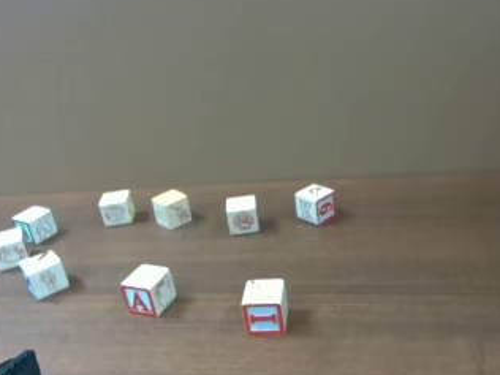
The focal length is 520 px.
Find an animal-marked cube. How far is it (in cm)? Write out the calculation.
Pixel: (146, 285)
Edge pixels: (139, 265), (159, 315)
Size in pixels = √((159 − 139)² + (315 − 265)²) = 54 px
Physical size ≈ 4.5 cm
Depth = focal length × physical size / size in pixels = 520 × 4.5 / 54 = 43.3 cm
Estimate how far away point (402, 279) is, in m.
0.43
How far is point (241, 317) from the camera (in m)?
0.40
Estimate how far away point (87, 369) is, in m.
0.37
